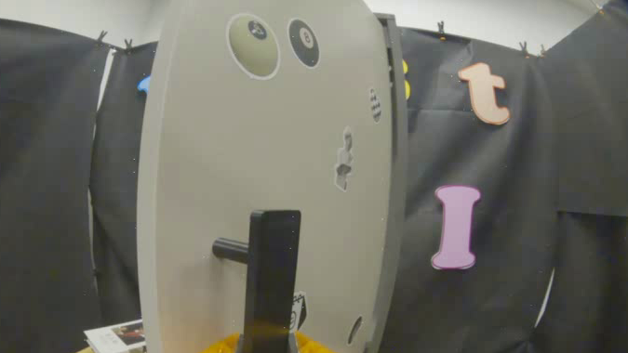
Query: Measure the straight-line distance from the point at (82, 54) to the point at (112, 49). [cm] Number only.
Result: 16.7
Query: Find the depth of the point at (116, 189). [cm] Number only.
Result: 100.2
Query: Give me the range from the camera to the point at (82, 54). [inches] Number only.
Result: 37.0
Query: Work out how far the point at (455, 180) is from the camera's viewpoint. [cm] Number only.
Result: 99.8
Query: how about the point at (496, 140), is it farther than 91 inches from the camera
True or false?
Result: false
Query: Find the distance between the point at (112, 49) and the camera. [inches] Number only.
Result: 42.6
